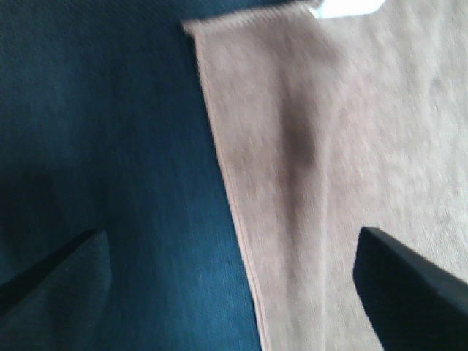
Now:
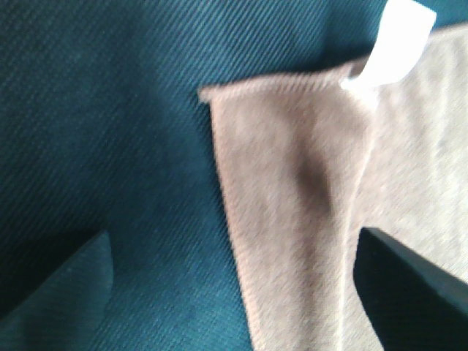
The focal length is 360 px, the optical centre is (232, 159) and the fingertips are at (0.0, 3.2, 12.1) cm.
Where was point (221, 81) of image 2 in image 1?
[204, 14]
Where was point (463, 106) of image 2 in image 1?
[462, 44]
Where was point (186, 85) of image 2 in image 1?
[172, 18]
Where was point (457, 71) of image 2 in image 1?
[452, 7]
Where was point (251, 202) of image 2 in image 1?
[240, 135]
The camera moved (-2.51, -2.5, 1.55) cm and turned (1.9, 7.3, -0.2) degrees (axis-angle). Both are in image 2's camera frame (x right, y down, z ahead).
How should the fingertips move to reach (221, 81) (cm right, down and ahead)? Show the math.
Same point in image 1: (204, 14)
Lens distortion: small
Without the rotation = (204, 14) rotated by (-1.9, -7.3, 0.2) degrees = (158, 25)
Parallax in x = 158 - 221 = -63 px
Pixels from centre = 158 - 232 = -74 px
Depth = (focal length * move right - pixels from centre * move ahead) / parallax = (360 * (-2.51) - (-74) * 1.55) / (-63) = (-903.6 - (-114.7)) / (-63) = -788.9 / (-63) = 12.5 cm
Right of the camera = (x - centre x) * depth / focal length = (221 - 232) * 12.5 / 360 = -0.4 cm
Down from the camera = (y - centre y) * depth / focal length = (81 - 159) * 12.5 / 360 = -2.7 cm
From the fingertips = (right, down, depth) - fingertips = (-0.4, -2.7, 12.5) - (0.0, 3.2, 12.1) = (-0.4, -5.9, 0.4) cm
Is that point where the fingertips would close? no
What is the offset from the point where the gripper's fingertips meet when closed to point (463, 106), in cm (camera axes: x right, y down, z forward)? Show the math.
Same point in image 1: (462, 44)
Lens distortion: small
Without the rotation = (462, 44) rotated by (-1.9, -7.3, 0.2) degrees = (401, 65)
Parallax in x = 401 - 463 = -62 px
Pixels from centre = 401 - 232 = 169 px
Depth = (focal length * move right - pixels from centre * move ahead) / parallax = (360 * (-2.51) - 169 * 1.55) / (-62) = (-903.6 - 261.95) / (-62) = -1165.55 / (-62) = 18.8 cm
Right of the camera = (x - centre x) * depth / focal length = (463 - 232) * 18.8 / 360 = 12.1 cm
Down from the camera = (y - centre y) * depth / focal length = (106 - 159) * 18.8 / 360 = -2.8 cm
From the fingertips = (right, down, depth) - fingertips = (12.1, -2.8, 18.8) - (0.0, 3.2, 12.1) = (12.1, -6.0, 6.7) cm
Is that point where the fingertips would close? no
